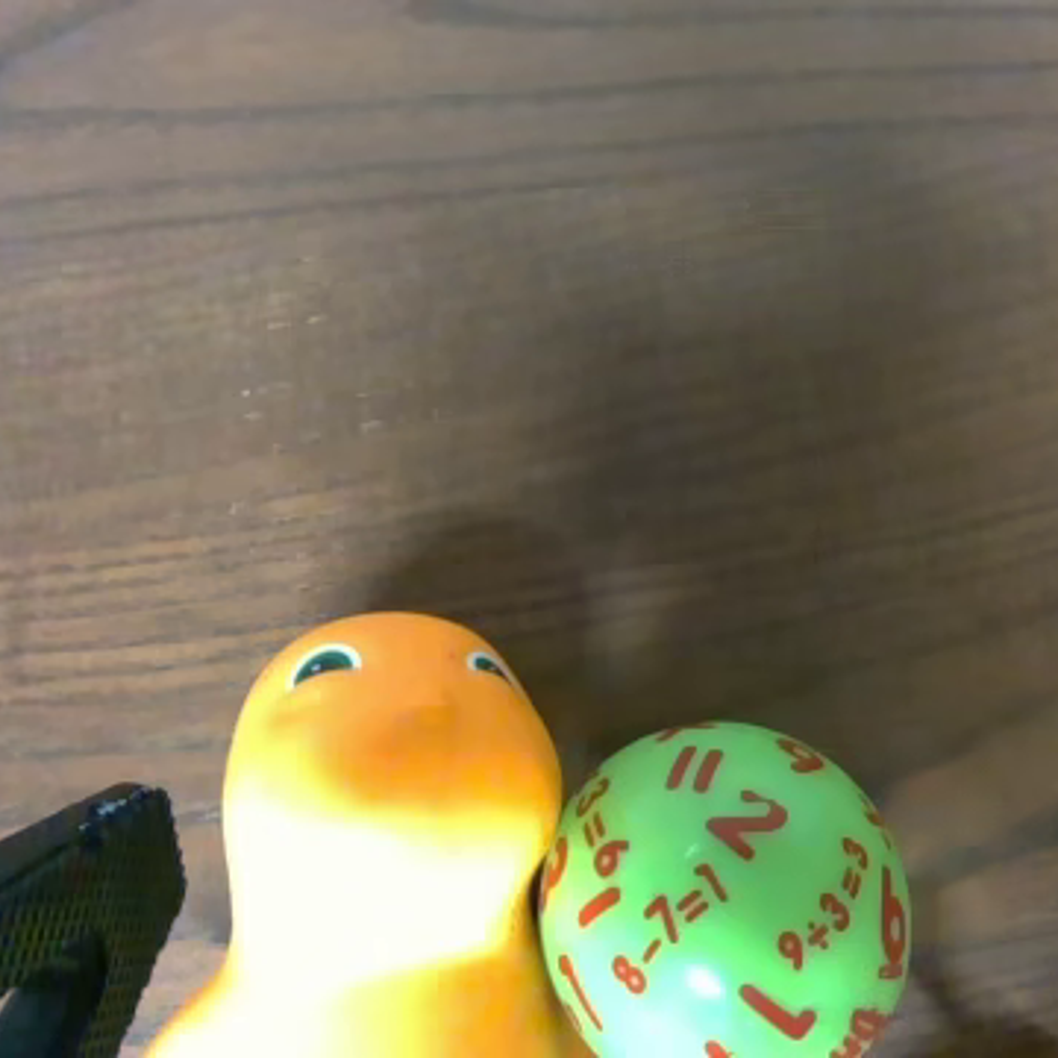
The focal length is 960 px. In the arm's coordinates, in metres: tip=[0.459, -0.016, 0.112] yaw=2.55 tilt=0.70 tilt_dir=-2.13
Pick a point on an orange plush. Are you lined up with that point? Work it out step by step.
Orange plush: at (395, 774)
Where the gripper would land if lowered vertically: (629, 841)
Offset right in the picture ≈ -0.038 m
Offset up in the picture ≈ 0.010 m
Picture right, in the arm's axes = (cos(yaw), sin(yaw)) = (cos(2.55), sin(2.55)) = (-0.830, 0.558)
Picture up, in the arm's axes = (-sin(yaw), cos(yaw)) = (-0.558, -0.830)
Move = offset right * picture right + offset up * picture up = -0.038 * (-0.830, 0.558) + 0.010 * (-0.558, -0.830) = (0.026, -0.030) m
New position = tip + move = (0.459, -0.016) + (0.026, -0.030) = (0.485, -0.046) m
Length of the move = sqrt(0.026^2 + (-0.030)^2) = 0.040 m
Lined up (within 0.02 m)? 0.040 >= 0.02, so no
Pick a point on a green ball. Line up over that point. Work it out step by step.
Green ball: at (727, 927)
Where the gripper would land if lowered vertically: (629, 841)
Offset right in the picture ≈ 0.015 m
Offset up in the picture ≈ -0.013 m
Picture right, in the arm's axes = (cos(yaw), sin(yaw)) = (cos(2.55), sin(2.55)) = (-0.830, 0.558)
Picture up, in the arm's axes = (-sin(yaw), cos(yaw)) = (-0.558, -0.830)
Move = offset right * picture right + offset up * picture up = 0.015 * (-0.830, 0.558) + (-0.013) * (-0.558, -0.830) = (-0.005, 0.019) m
New position = tip + move = (0.459, -0.016) + (-0.005, 0.019) = (0.454, 0.003) m
Length of the move = sqrt((-0.005)^2 + 0.019^2) = 0.01965 m
Already lined up (within 0.02 m)? 0.01965 < 0.02, so yes
